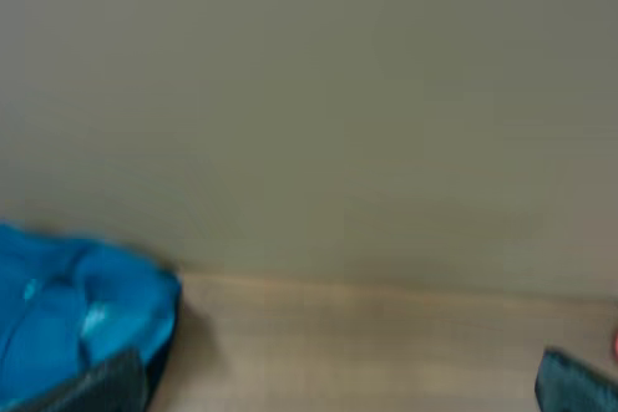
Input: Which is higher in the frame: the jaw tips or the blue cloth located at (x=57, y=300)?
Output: the blue cloth located at (x=57, y=300)
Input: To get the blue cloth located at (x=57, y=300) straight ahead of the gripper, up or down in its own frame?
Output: down
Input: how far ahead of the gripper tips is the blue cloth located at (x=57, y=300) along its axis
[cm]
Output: about 27.0 centimeters
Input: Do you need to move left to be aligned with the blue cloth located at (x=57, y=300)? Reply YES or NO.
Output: YES
